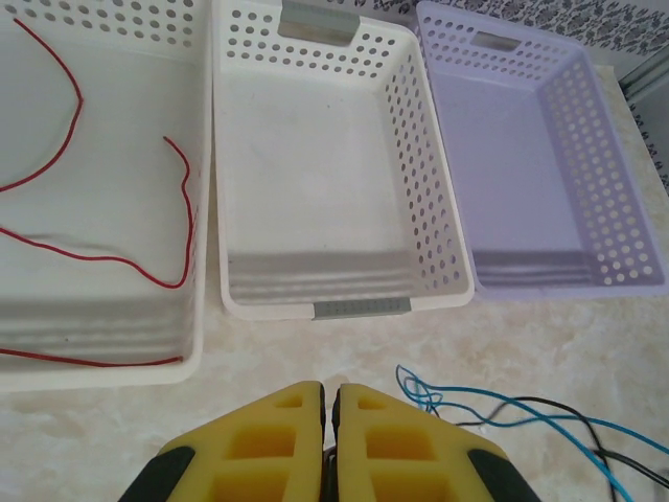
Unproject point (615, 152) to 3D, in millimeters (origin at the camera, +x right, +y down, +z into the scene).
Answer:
(344, -122, 487)

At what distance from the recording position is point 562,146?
55.1 centimetres

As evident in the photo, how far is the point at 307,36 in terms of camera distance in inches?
16.24

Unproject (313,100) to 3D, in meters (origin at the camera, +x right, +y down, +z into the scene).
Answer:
(-0.016, -0.171, 0.456)

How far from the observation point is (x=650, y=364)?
496 millimetres

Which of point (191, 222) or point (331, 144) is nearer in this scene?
point (191, 222)

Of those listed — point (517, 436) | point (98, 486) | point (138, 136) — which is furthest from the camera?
point (517, 436)

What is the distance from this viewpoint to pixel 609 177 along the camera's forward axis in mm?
492

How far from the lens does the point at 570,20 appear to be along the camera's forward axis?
56.7 cm

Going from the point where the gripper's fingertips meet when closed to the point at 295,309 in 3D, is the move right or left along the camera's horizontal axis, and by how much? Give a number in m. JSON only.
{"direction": "left", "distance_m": 0.024}

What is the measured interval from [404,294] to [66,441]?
0.307 metres

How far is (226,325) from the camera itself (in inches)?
13.91

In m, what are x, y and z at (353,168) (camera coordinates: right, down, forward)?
(0.028, -0.093, 0.446)

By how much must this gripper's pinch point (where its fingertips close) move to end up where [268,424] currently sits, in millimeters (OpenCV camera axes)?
(-11, -4, -21)

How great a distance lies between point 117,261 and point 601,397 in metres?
0.520

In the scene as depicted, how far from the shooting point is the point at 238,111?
1.382ft

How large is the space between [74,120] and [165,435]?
0.923ft

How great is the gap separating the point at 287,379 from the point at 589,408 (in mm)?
339

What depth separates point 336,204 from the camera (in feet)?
1.393

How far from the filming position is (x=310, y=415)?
0.246ft

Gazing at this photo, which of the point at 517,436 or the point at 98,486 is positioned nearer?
the point at 98,486

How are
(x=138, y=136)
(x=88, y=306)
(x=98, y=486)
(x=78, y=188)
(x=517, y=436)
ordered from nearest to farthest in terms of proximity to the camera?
(x=98, y=486)
(x=88, y=306)
(x=78, y=188)
(x=138, y=136)
(x=517, y=436)

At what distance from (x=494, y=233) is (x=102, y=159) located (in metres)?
0.418

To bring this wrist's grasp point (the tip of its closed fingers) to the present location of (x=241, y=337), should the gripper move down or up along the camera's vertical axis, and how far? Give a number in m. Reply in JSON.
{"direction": "down", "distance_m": 0.037}

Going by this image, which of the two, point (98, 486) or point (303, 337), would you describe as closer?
point (98, 486)

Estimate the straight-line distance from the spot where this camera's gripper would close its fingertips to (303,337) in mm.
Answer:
282

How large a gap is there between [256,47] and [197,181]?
15.5 cm
